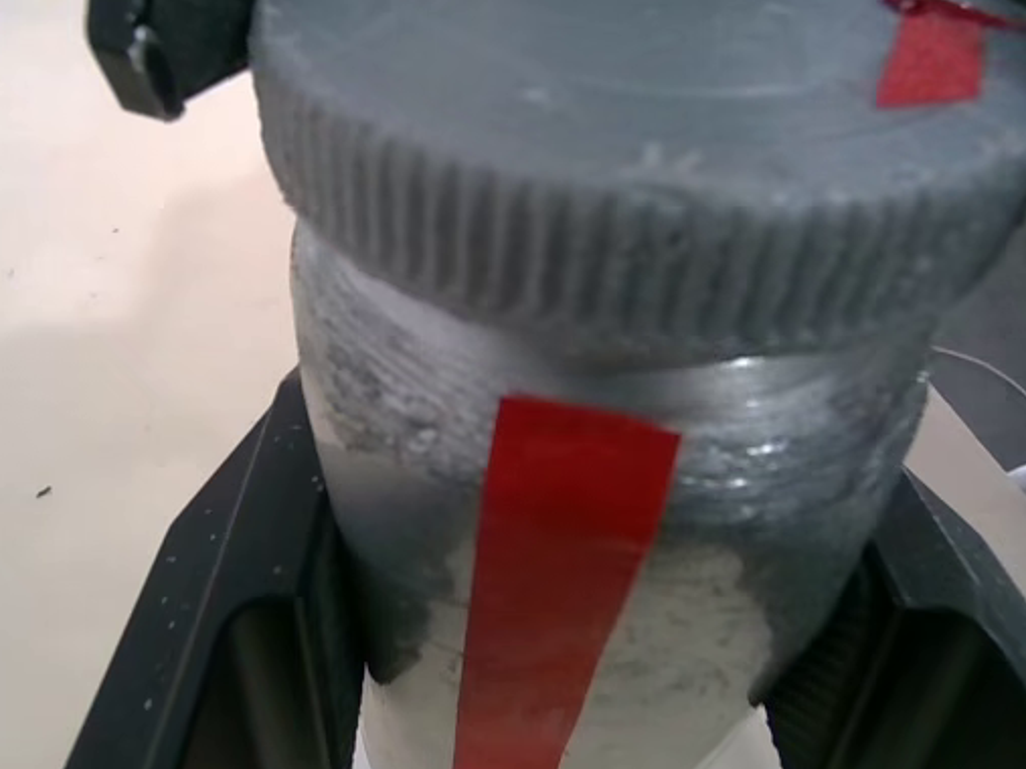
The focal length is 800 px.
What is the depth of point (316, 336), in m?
0.056
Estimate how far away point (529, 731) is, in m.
0.063
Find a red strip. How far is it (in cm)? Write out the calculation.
Pixel: (543, 628)
Edges: (473, 590), (616, 618)
Span in pixels = sqrt((616 - 473)**2 + (618 - 590)**2) = 146 px
True span ~ 1.0 cm
Depth = focal length * true span / span in pixels = 800 * 1.0 / 146 = 5.5 cm
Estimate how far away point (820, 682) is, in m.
0.065
